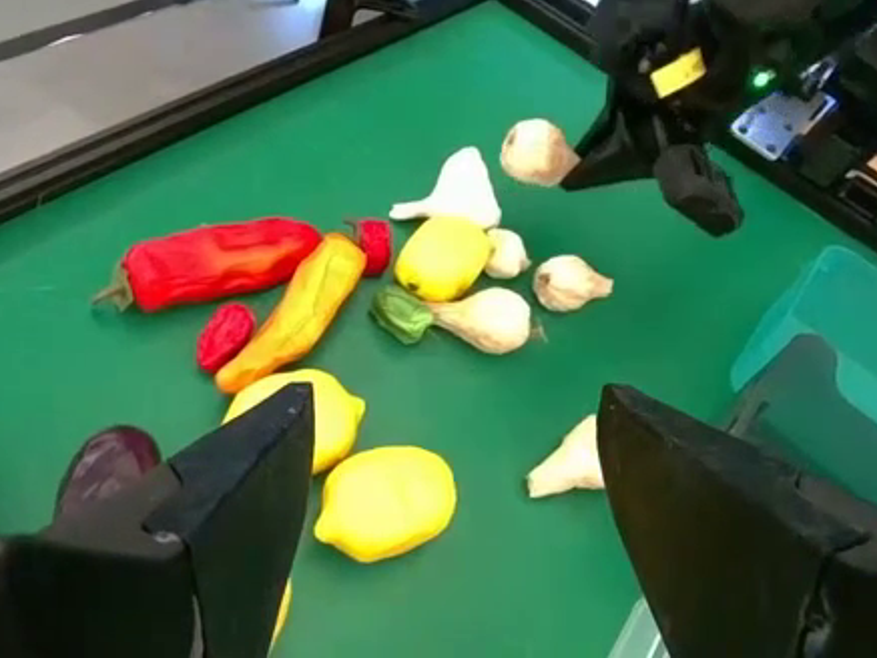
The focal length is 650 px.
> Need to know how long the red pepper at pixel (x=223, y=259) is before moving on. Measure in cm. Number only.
11.3
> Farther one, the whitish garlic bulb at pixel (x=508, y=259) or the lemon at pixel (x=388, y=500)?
whitish garlic bulb
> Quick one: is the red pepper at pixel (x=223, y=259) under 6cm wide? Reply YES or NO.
YES.
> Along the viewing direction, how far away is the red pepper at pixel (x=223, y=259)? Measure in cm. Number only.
35.7
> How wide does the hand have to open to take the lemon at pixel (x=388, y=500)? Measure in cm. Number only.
6.0
